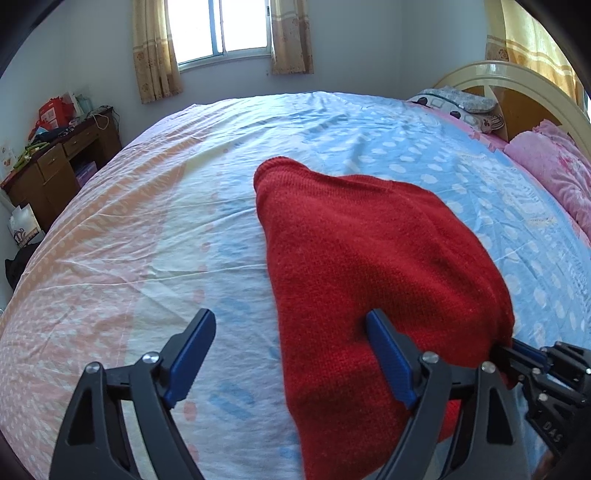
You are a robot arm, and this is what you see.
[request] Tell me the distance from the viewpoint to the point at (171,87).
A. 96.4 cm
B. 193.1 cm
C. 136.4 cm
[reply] C. 136.4 cm
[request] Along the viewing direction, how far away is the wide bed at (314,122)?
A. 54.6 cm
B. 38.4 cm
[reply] A. 54.6 cm
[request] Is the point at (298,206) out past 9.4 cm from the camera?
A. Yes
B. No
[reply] A. Yes
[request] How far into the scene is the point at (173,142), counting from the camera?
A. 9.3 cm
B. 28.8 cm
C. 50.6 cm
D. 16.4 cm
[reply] C. 50.6 cm
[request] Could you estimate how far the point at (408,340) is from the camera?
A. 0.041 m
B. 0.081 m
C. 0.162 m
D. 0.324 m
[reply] B. 0.081 m
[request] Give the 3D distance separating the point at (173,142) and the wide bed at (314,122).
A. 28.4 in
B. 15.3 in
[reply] B. 15.3 in
